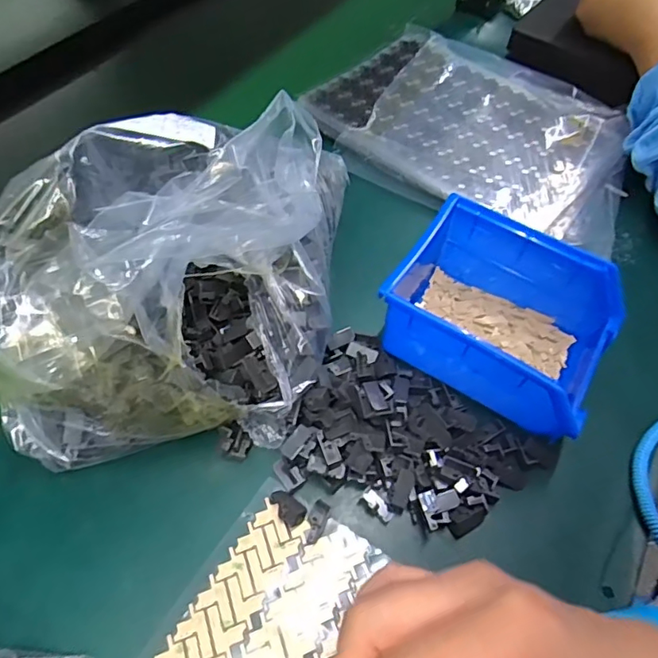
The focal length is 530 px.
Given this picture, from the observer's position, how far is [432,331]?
1.038 ft

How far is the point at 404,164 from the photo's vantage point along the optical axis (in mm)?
464

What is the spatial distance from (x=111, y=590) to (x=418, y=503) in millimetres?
174

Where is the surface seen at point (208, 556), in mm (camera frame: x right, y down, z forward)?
(-67, 126, 293)

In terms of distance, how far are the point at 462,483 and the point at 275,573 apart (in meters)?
0.119

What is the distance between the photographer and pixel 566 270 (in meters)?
0.354

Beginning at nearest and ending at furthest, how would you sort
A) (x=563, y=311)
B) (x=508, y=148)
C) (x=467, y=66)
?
1. (x=563, y=311)
2. (x=508, y=148)
3. (x=467, y=66)

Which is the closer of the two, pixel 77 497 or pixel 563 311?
pixel 77 497

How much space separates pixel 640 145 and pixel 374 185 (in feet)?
0.759

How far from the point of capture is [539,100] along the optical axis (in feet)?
1.710

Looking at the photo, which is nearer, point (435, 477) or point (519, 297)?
point (435, 477)

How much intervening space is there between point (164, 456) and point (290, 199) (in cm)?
17.6

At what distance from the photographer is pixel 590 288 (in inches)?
13.93

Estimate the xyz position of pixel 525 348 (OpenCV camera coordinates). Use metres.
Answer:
(0.139, 0.014, 0.374)

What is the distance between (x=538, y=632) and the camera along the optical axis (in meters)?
0.150

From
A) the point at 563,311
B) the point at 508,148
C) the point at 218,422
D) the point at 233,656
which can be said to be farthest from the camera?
the point at 508,148

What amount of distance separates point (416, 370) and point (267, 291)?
12.1 cm

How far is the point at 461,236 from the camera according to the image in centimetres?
37.9

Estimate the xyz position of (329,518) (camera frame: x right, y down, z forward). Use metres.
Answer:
(0.000, 0.110, 0.309)

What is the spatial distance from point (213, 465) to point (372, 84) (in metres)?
0.405

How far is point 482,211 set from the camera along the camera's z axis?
358 mm

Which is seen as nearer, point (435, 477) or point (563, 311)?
point (435, 477)

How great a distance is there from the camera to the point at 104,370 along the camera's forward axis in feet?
0.912
